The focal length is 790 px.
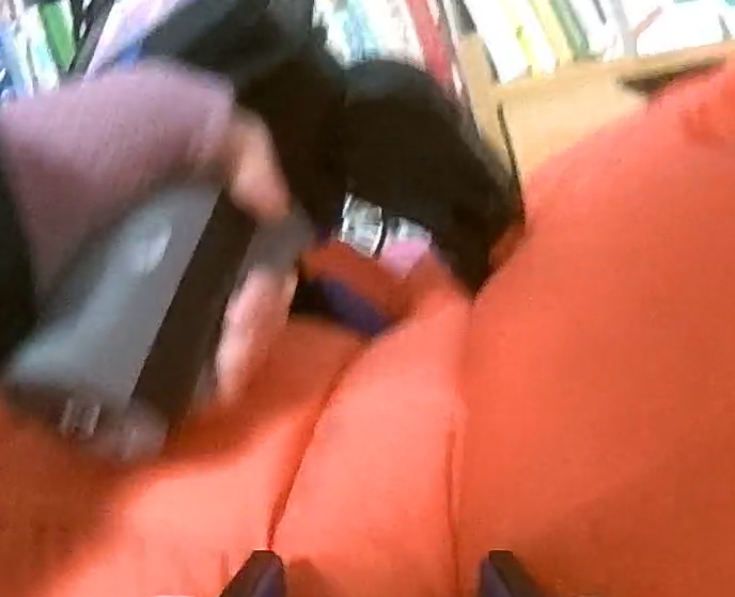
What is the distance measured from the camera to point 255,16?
214 millimetres

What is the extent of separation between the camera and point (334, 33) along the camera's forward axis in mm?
544

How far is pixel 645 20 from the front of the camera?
18.43 inches

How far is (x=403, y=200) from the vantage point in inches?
11.21

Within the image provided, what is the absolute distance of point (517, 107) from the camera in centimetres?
50.2

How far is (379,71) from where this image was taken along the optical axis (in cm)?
24.5

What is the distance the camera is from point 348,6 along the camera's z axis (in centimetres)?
53.5
